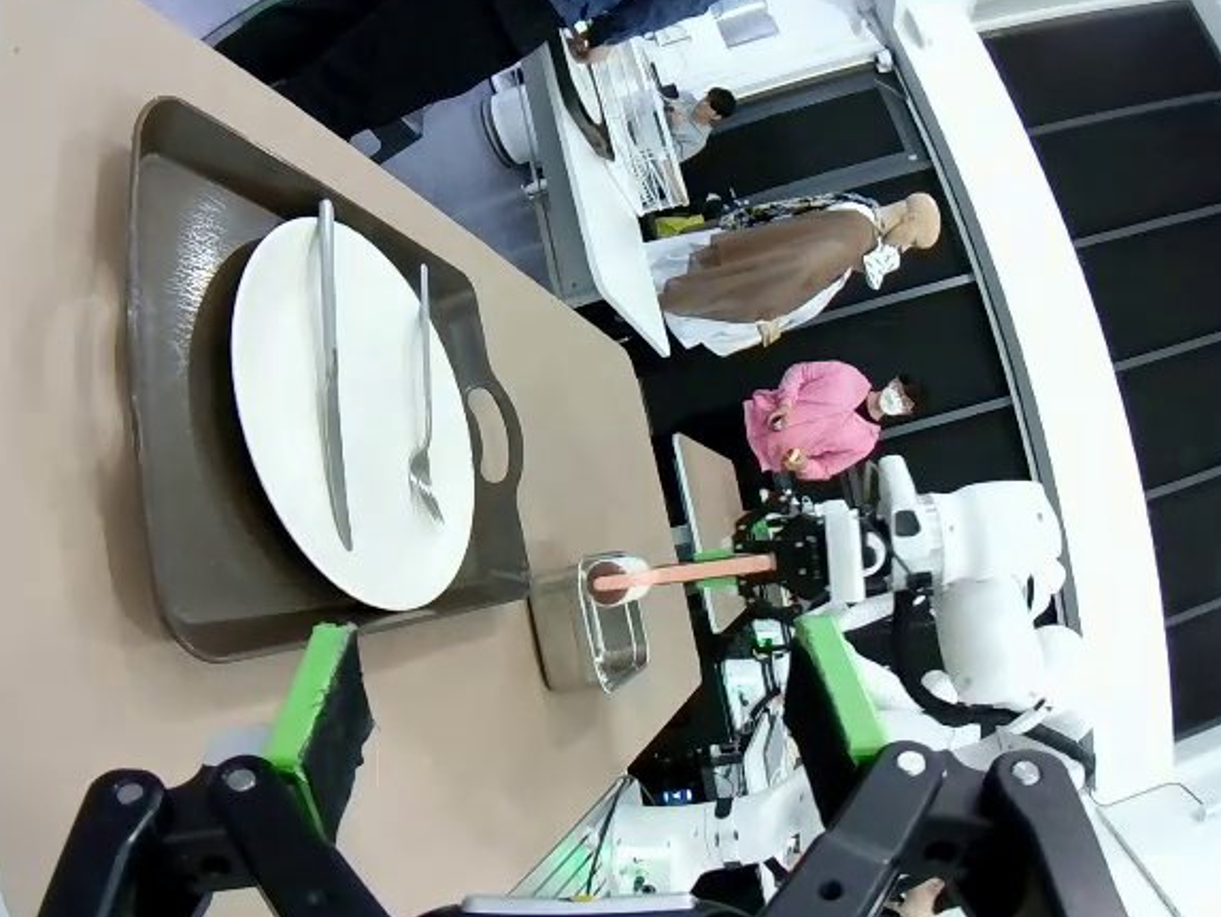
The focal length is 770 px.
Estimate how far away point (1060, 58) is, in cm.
370.6
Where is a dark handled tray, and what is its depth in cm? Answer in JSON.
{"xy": [239, 592], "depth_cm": 35.6}
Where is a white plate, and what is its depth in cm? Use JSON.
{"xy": [405, 556], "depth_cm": 48.2}
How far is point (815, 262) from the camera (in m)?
2.043
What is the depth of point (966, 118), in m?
3.957
